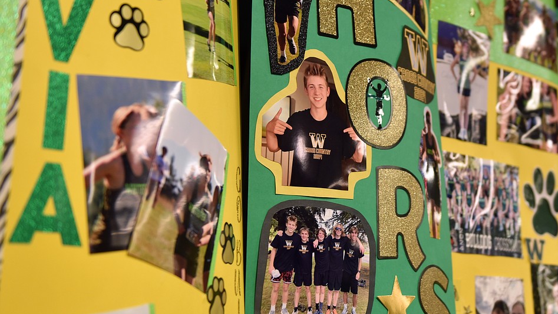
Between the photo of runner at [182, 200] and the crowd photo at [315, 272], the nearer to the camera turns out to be the photo of runner.
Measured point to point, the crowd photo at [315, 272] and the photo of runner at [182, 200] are 19.6 cm apart.
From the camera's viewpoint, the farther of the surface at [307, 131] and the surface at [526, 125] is the surface at [526, 125].
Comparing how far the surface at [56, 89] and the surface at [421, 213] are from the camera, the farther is the surface at [421, 213].
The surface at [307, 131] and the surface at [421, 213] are 16.8 cm apart.
